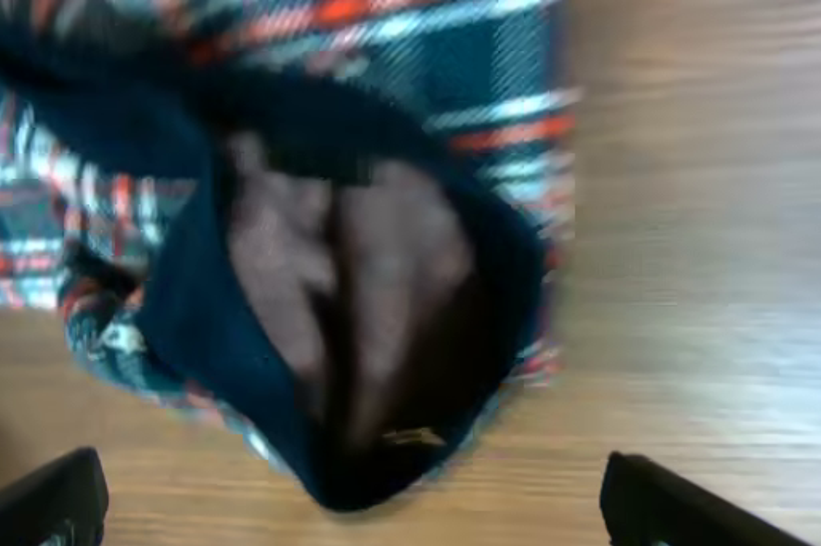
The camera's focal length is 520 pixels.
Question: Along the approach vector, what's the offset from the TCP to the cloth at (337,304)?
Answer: 3.3 inches.

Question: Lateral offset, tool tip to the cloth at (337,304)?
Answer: 0.4 inches left.

